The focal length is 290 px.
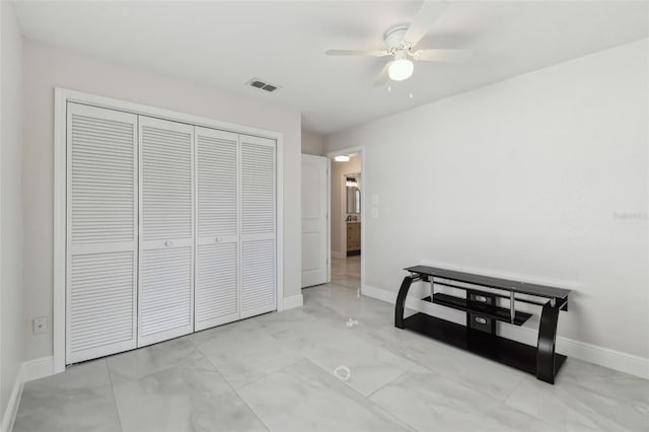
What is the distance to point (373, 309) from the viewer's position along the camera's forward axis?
11.8ft

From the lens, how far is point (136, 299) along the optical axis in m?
2.55

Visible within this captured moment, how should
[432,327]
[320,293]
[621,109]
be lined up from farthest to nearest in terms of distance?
[320,293] > [432,327] > [621,109]

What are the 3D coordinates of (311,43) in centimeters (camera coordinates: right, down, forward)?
(-9, -129, 217)

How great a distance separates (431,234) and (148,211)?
298cm

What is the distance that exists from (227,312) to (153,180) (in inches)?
60.8

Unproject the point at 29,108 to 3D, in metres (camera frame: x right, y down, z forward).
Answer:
(-2.15, -0.79, 2.12)

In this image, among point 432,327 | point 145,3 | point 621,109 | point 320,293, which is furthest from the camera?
point 320,293

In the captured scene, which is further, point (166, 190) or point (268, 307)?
point (268, 307)

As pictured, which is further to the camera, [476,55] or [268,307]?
[268,307]

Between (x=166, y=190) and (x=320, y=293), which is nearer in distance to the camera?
(x=166, y=190)

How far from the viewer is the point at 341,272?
5738 millimetres

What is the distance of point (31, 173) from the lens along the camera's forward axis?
211 centimetres

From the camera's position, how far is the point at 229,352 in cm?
253

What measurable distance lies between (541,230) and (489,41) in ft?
5.43

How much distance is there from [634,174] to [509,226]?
3.00 ft

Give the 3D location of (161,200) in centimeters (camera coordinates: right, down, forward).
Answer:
(-151, -15, 269)

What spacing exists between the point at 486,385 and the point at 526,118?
2.30 meters

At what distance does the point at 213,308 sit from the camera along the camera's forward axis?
3.03 meters

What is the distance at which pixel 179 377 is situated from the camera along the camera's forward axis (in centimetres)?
215

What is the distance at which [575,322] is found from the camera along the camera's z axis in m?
2.43

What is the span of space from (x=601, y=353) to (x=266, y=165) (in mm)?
3528

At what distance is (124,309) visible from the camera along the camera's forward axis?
2490 mm
